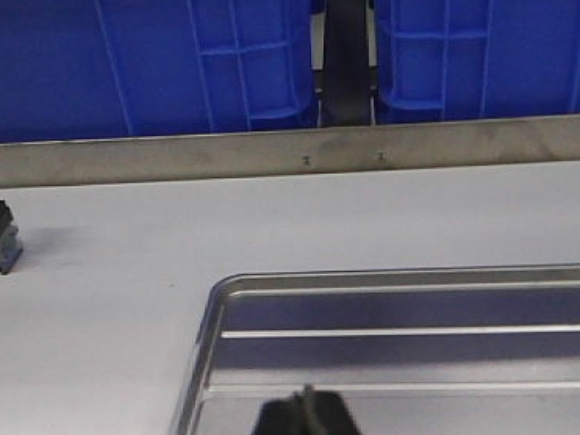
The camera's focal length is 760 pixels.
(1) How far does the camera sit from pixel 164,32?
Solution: 0.525 metres
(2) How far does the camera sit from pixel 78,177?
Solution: 0.589 metres
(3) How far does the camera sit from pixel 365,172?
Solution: 0.566 metres
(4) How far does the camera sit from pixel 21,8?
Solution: 0.525 metres
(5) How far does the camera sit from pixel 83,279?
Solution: 0.474 metres
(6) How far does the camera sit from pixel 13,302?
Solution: 0.459 metres
